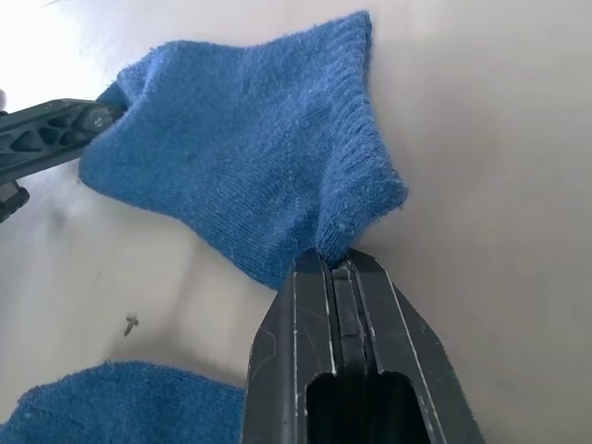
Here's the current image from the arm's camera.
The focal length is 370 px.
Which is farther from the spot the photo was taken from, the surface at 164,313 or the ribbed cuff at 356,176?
The surface at 164,313 sits farther back.

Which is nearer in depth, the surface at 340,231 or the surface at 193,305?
That's the surface at 340,231.

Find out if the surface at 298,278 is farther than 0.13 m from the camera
no

